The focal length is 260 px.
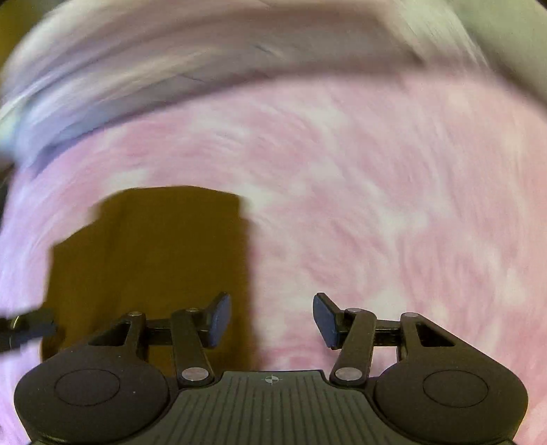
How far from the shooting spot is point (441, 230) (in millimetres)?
239

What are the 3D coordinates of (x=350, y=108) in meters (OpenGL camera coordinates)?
(0.116, 0.172, -0.344)

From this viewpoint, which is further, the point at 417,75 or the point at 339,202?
the point at 417,75

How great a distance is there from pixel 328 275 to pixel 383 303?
5.8 cm

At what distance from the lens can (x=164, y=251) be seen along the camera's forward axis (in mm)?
253

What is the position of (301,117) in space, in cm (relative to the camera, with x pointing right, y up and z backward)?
(4.1, 15.1, -34.4)

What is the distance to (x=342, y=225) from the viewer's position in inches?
10.17

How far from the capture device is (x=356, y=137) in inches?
12.47

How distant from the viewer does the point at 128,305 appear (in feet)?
0.75

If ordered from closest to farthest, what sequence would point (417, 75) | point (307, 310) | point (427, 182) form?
point (307, 310)
point (427, 182)
point (417, 75)

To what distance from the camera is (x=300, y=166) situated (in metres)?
0.30

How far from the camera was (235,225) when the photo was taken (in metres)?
0.27

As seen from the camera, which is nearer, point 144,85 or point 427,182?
point 427,182

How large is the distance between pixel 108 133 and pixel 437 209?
22.13 inches

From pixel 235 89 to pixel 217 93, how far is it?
3.2 cm

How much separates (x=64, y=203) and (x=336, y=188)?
1.437 feet

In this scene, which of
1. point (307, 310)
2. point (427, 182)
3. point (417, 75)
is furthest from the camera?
point (417, 75)

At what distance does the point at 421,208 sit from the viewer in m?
0.26

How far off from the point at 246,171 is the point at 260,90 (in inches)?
6.88

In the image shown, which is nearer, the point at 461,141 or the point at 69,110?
the point at 461,141

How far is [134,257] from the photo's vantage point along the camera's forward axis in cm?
25.2

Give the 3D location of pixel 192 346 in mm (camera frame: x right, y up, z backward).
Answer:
(-24, -36, -66)

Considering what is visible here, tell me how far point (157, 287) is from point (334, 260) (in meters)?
0.18
